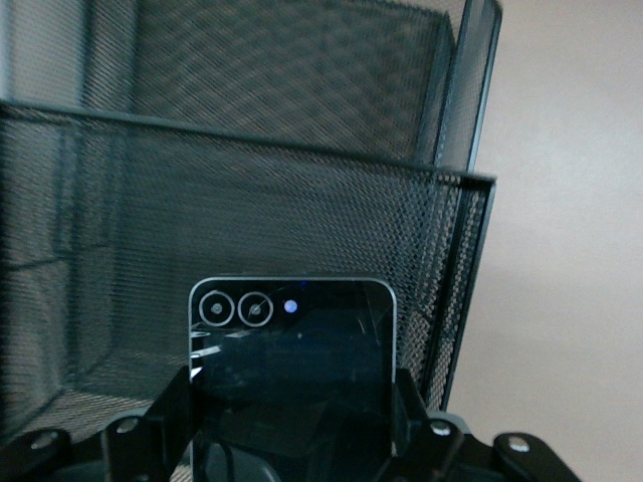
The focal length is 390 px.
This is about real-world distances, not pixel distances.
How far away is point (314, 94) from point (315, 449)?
26.3 cm

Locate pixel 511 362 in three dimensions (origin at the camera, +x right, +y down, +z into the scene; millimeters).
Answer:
(175, 112, 360)

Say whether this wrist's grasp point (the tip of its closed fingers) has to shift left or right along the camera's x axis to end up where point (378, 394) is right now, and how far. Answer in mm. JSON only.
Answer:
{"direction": "right", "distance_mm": 30}

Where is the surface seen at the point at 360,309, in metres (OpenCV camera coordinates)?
(0.013, 0.024, 0.136)

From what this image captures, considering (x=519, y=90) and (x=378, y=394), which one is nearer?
(x=378, y=394)

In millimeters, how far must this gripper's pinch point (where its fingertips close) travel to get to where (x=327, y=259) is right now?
175

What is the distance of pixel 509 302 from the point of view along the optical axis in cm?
35.2

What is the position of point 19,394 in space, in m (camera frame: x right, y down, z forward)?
(-0.177, 0.088, 0.224)

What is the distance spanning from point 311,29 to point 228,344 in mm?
267

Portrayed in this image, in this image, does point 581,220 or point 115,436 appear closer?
point 115,436

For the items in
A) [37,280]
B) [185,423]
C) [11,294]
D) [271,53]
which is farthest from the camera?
[271,53]

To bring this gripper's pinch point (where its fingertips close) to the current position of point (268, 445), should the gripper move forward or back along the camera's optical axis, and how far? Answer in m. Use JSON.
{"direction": "back", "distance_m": 0.024}

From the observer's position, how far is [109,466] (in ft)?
0.313

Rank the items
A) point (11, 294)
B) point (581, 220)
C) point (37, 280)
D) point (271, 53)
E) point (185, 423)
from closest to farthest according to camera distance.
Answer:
point (185, 423), point (11, 294), point (37, 280), point (271, 53), point (581, 220)

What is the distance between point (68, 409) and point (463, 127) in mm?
331

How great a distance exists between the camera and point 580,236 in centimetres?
34.5

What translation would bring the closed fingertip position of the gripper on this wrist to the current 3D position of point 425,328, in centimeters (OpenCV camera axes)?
(7.0, -0.9, 6.4)

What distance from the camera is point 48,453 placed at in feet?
0.321

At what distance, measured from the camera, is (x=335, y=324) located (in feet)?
0.450

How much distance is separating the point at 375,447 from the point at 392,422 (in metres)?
0.012

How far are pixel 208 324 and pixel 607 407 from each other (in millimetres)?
410

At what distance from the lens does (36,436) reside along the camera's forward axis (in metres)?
0.111

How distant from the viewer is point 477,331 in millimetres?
355

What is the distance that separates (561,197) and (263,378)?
1.041 feet

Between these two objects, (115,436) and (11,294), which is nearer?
(115,436)

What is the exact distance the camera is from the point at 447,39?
1.022 feet

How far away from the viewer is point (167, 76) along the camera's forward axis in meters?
0.309
